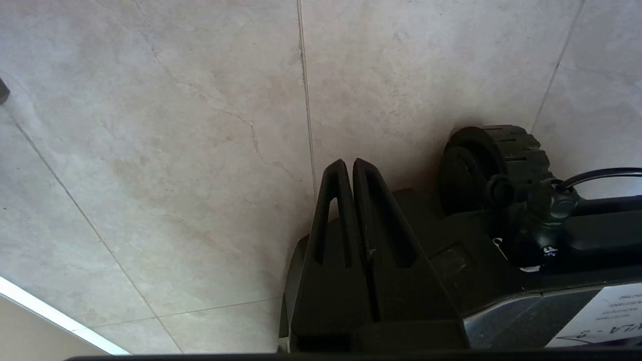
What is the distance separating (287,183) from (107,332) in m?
0.460

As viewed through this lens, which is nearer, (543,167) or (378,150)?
(543,167)

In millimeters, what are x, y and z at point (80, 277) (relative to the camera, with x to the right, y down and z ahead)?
(-366, 142, 491)

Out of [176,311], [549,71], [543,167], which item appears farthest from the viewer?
[176,311]

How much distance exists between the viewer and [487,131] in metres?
0.342

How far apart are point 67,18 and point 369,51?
0.938 feet

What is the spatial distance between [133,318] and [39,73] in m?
0.429

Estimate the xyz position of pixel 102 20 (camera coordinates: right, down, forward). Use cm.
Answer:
(-20.5, -15.4, 30.4)

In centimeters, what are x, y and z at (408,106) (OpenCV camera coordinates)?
(10.1, -9.0, 37.4)

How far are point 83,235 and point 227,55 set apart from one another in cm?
32.9

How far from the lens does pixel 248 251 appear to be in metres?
0.494

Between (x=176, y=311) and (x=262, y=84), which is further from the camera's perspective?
(x=176, y=311)

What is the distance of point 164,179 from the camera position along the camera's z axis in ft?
1.319

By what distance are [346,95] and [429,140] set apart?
0.407ft

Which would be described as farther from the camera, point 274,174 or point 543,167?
point 274,174

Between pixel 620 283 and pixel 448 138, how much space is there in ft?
0.755

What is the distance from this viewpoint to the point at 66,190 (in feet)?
1.310

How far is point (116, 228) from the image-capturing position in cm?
44.2

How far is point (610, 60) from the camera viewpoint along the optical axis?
14.66 inches

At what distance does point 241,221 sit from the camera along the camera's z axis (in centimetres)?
45.5

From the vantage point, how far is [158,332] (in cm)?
59.1

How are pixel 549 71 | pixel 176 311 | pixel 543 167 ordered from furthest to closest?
pixel 176 311 → pixel 549 71 → pixel 543 167

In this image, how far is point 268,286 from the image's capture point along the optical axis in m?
0.547
